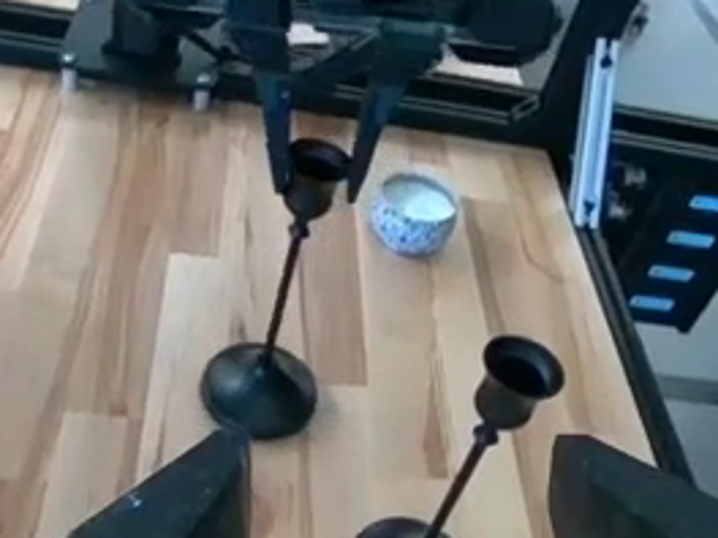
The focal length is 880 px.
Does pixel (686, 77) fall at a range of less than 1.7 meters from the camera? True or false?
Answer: False.
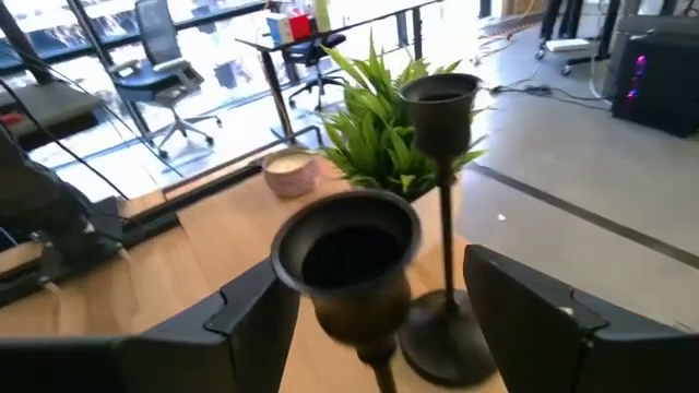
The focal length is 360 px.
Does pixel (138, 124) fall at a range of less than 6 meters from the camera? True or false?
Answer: True.
